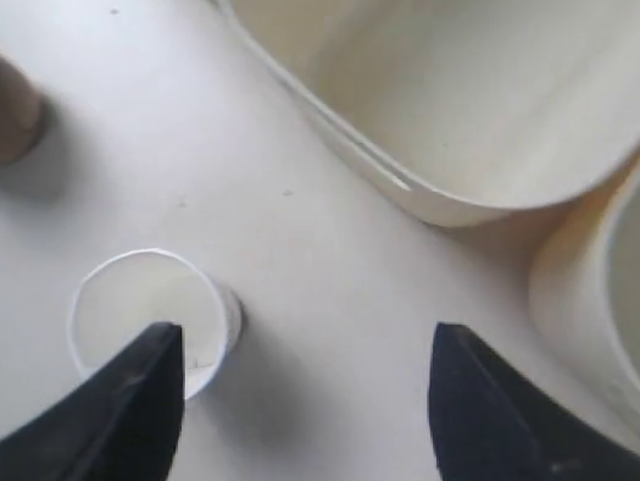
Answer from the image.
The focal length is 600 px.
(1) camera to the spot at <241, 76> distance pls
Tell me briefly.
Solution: Depth: 14.9 in.
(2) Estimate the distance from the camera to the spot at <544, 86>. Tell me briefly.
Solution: About 13.9 in from the camera.
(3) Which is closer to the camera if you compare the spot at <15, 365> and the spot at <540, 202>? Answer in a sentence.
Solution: The spot at <540, 202> is closer to the camera.
